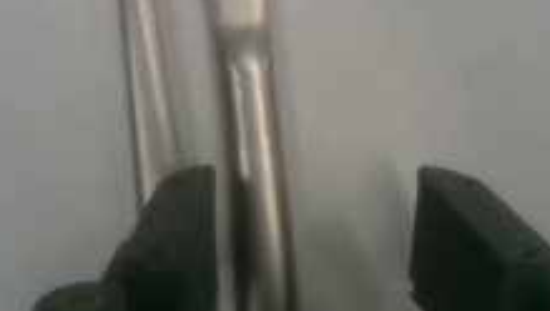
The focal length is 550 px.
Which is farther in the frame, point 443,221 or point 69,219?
point 69,219

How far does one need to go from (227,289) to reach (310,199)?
0.99 inches

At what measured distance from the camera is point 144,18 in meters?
0.113

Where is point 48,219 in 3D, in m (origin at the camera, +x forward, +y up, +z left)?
(0.111, -0.013, 0.047)

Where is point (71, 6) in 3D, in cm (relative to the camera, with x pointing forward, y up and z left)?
(11.4, 3.1, 4.2)

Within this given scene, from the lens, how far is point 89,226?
0.367ft

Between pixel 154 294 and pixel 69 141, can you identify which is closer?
pixel 154 294

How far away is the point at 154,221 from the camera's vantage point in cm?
7.6

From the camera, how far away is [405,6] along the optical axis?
11.7 cm

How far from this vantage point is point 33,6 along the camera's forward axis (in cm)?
11.3

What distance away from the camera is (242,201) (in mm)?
113

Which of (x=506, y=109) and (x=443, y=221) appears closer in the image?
(x=443, y=221)

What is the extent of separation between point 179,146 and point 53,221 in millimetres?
30

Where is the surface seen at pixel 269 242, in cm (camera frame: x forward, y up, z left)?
(11.2, -1.8, 0.1)

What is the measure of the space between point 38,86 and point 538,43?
0.106 meters

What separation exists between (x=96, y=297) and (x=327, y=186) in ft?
0.200

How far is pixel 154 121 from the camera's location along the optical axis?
0.369 ft

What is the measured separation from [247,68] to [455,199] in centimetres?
5.2

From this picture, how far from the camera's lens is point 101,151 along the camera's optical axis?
0.369 feet

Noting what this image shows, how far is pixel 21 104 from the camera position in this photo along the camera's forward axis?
112 mm
